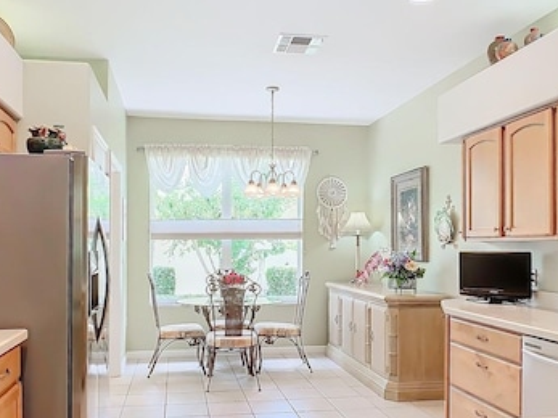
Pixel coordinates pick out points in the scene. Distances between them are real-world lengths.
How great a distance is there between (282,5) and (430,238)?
2620mm

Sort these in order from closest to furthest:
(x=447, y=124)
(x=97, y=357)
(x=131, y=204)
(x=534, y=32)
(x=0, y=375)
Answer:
(x=0, y=375)
(x=97, y=357)
(x=534, y=32)
(x=447, y=124)
(x=131, y=204)

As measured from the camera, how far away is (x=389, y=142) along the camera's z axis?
583 cm

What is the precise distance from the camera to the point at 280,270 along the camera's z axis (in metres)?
6.19

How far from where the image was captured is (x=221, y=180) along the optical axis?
6041mm

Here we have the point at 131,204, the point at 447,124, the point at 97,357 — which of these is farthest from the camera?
the point at 131,204

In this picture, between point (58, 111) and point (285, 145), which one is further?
point (285, 145)

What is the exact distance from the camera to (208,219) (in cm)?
598

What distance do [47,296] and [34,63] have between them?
5.93ft

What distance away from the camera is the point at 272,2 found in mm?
3225

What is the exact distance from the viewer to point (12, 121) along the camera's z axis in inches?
128

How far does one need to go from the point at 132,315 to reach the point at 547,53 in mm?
4498

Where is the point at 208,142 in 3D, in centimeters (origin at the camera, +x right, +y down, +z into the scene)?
(-81, -74, 597)

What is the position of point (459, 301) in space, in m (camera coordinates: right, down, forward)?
(1.24, 0.65, 3.69)

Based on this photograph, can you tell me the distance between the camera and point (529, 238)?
314cm

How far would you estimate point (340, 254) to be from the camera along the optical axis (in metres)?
6.28

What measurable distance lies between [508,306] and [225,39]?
2.60 metres

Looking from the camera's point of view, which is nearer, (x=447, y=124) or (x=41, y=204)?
(x=41, y=204)

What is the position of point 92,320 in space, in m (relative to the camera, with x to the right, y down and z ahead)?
(-0.95, 0.57, 2.57)

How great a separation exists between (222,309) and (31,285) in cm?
276

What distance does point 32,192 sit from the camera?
2.35 metres

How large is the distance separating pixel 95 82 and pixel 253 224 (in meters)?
2.88

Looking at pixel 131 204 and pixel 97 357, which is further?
pixel 131 204
